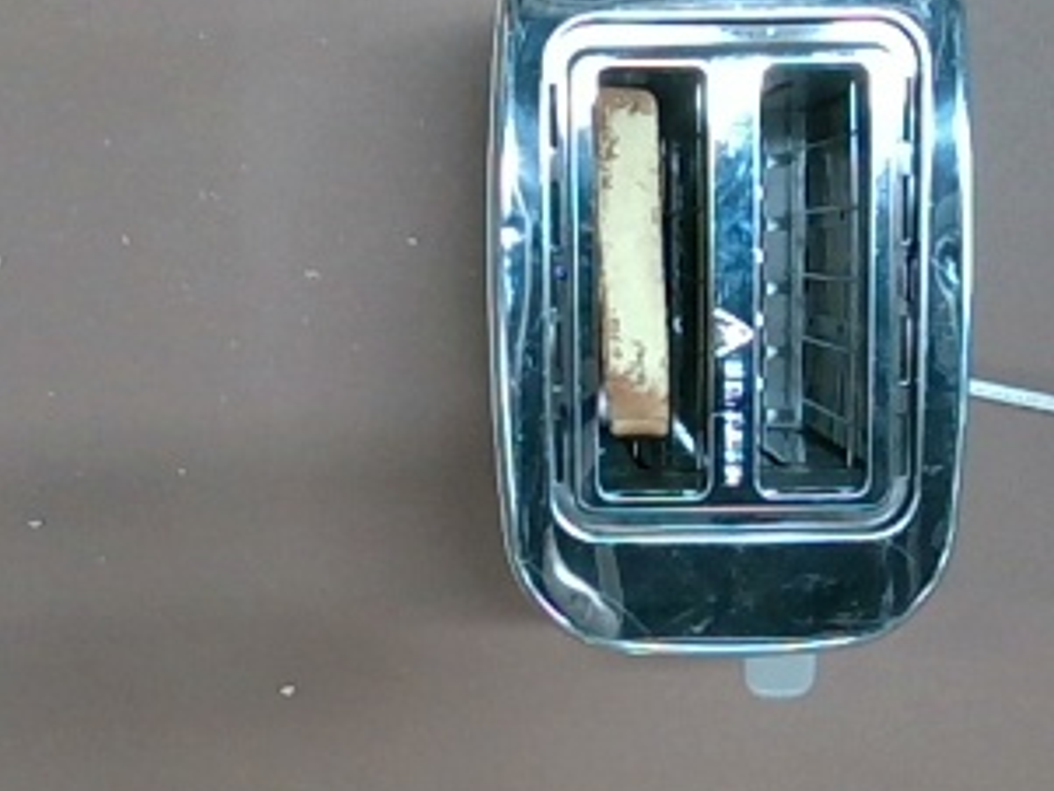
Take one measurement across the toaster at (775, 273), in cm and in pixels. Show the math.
True size ≈ 15.3 cm
Edge pixels: (491, 273), (968, 273)
Apparent size = 968 - 491 = 477 px
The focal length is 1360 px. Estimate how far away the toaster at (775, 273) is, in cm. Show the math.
Distance from the camera = focal length · true size / apparent size = 1360 · 15.3 / 477 = 43.6 cm
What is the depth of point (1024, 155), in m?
0.605
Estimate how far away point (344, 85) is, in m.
0.608
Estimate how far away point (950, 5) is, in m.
0.424
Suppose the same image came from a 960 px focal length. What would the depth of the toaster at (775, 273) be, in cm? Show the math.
Distance from the camera = focal length · true size / apparent size = 960 · 15.3 / 477 = 30.8 cm
